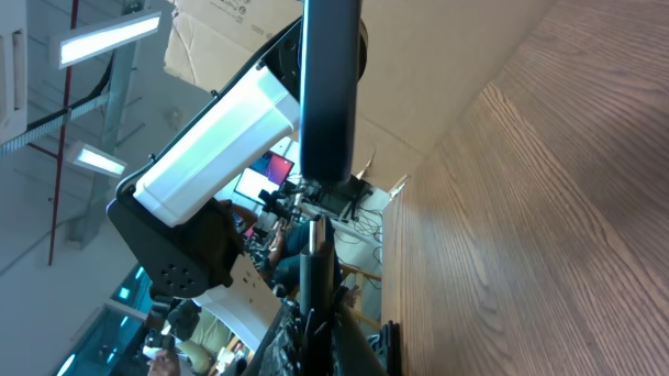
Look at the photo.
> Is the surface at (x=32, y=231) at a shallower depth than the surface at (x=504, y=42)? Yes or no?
no
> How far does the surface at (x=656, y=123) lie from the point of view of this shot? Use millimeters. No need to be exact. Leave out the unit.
373
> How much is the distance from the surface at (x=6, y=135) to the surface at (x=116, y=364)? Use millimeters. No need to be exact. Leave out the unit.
3581
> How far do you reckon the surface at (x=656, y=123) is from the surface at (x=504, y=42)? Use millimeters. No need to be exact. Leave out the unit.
437
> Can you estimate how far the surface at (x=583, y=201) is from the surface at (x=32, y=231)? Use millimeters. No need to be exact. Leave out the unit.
5453
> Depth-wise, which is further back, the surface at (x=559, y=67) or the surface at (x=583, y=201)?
surface at (x=559, y=67)
